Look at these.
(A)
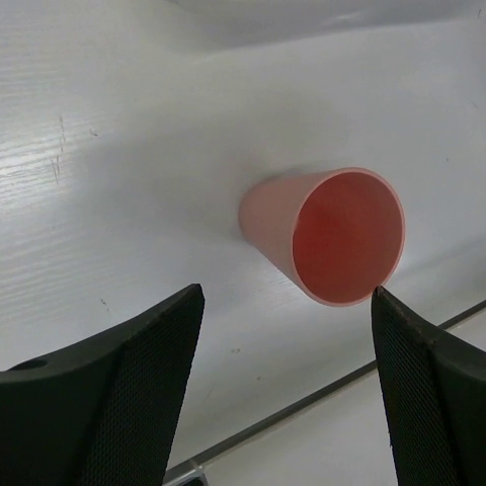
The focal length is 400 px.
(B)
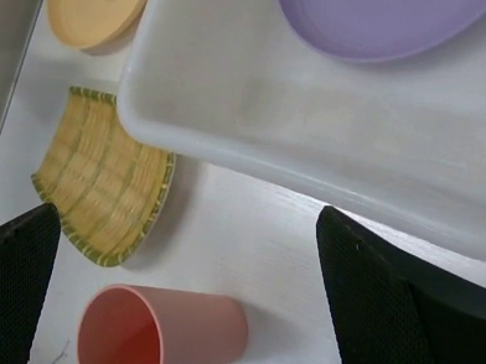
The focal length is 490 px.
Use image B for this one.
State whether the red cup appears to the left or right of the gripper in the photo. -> left
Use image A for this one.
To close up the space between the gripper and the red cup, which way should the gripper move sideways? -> right
